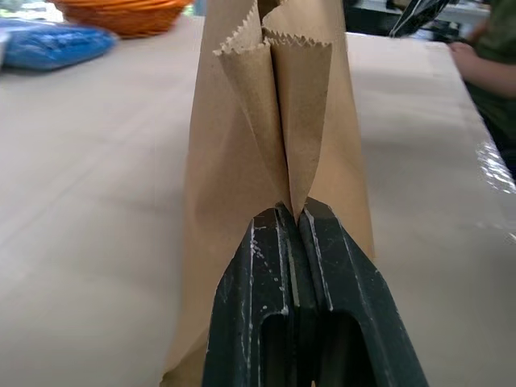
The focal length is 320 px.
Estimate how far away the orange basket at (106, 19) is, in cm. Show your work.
True span ≈ 18.1 cm
Opposite edges: (67, 19), (174, 19)
Span in pixels = 174 - 67 = 107 px
Depth = focal length * true span / span in pixels = 320 * 18.1 / 107 = 54.1 cm
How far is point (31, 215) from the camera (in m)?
0.233
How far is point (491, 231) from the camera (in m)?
0.235
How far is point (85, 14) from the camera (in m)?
0.512
